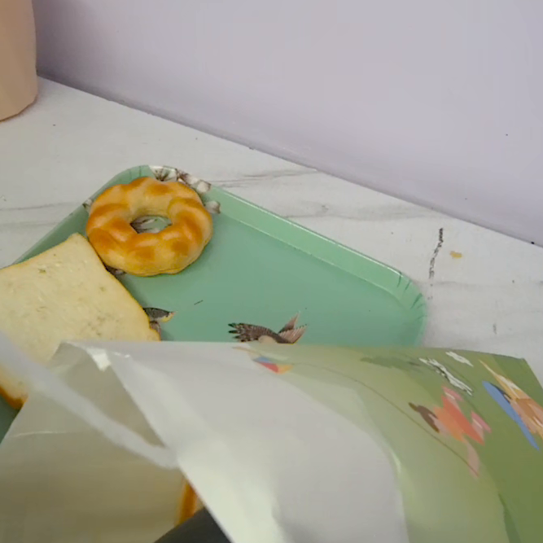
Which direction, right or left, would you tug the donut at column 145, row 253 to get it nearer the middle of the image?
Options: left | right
right
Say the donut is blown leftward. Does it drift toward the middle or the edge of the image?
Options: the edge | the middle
the edge
